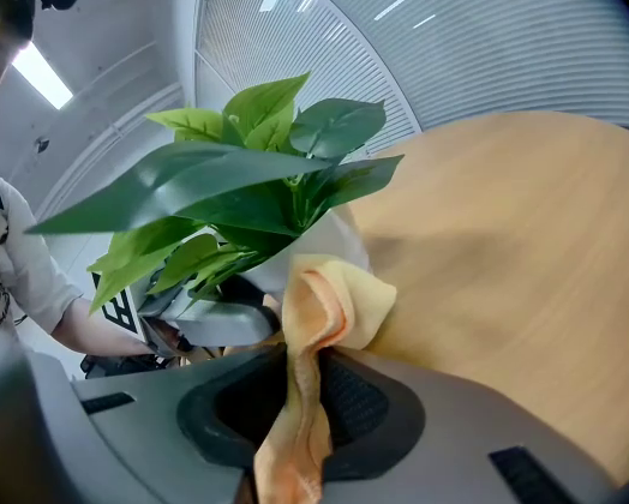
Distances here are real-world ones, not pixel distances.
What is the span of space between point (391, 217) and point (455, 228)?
103 millimetres

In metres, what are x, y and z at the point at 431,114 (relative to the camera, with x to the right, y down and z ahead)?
(0.490, -0.564, 0.578)

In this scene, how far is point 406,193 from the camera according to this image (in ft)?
0.949

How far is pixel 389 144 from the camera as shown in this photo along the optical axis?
81.2 centimetres

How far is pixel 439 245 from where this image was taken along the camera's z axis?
168mm

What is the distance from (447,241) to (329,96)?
1.032 m

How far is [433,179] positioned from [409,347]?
0.275 metres

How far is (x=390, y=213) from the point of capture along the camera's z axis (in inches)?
10.83

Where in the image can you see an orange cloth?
[329,301]

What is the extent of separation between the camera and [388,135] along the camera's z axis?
2.559 feet

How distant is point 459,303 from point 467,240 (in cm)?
7.1

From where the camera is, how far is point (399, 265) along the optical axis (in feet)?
0.606

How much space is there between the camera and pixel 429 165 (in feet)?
1.041

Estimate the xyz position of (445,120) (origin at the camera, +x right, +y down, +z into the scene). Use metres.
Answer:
(0.538, -0.528, 0.555)

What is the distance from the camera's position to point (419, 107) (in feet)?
1.926
